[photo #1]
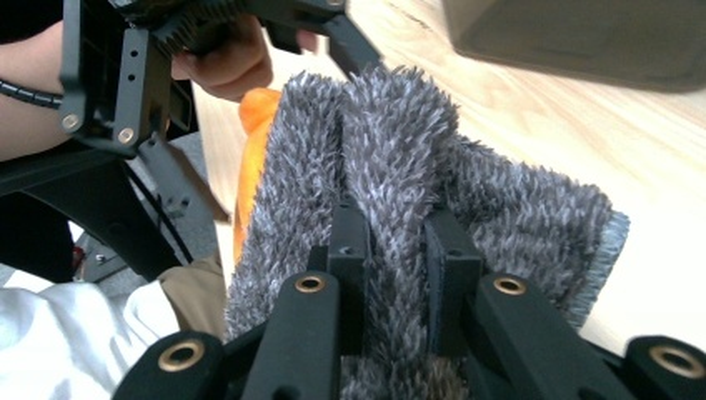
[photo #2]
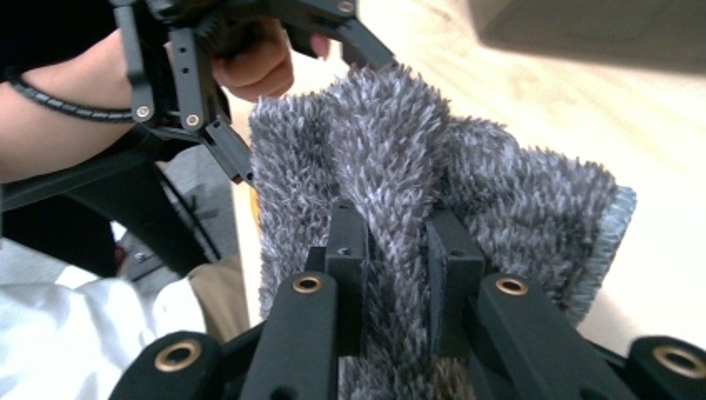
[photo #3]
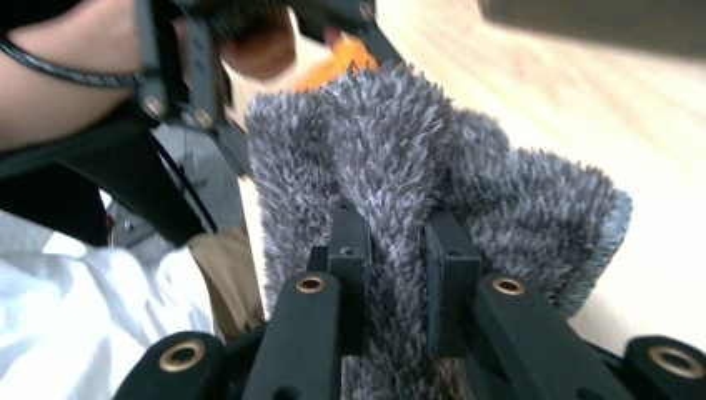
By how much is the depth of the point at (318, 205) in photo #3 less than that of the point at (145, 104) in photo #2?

6.1 cm

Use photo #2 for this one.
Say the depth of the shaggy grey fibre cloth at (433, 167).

9.0 cm

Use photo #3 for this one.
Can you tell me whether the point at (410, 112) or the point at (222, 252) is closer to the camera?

the point at (410, 112)

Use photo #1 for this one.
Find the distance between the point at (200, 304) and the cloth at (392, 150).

32.7 cm

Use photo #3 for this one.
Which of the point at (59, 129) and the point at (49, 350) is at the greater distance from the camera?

the point at (59, 129)

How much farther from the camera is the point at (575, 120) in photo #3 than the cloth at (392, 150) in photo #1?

14.6 cm

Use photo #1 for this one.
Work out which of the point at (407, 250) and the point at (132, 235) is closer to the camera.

the point at (407, 250)

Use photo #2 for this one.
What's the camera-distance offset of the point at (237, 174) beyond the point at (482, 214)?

5.3 cm

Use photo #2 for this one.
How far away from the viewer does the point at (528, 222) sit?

9.1 cm

